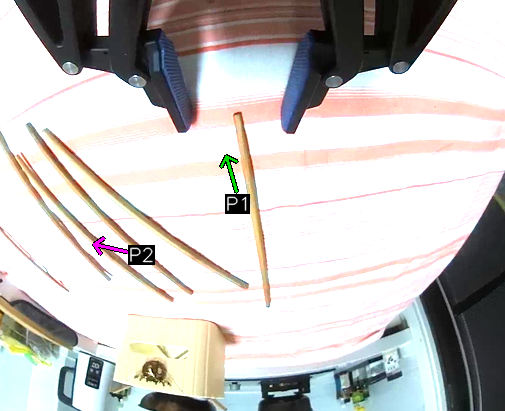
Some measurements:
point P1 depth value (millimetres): 135
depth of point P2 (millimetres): 186
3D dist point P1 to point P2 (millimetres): 160
